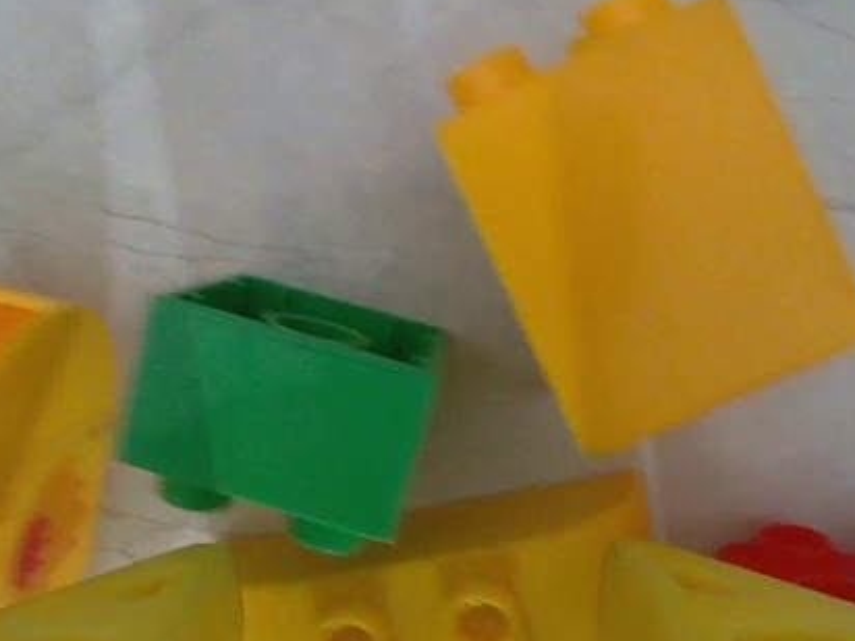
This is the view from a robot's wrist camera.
Q1. An arrow drawn on the photo from the tall yellow brick at column 654, row 225 to the small green brick at column 291, row 401 points which way horizontally, left or right?
A1. left

Q2. Sweeping your gaze from the left side of the picture, which of the small green brick at column 291, row 401 or the yellow studded brick at column 436, row 598 would you notice earlier?
A2. the small green brick

Q3. As the camera sees it, on which side, left or right, is the tall yellow brick at column 654, row 225 free to be touched without a sideways swipe also catching the yellow studded brick at column 436, row 598?
A3. right

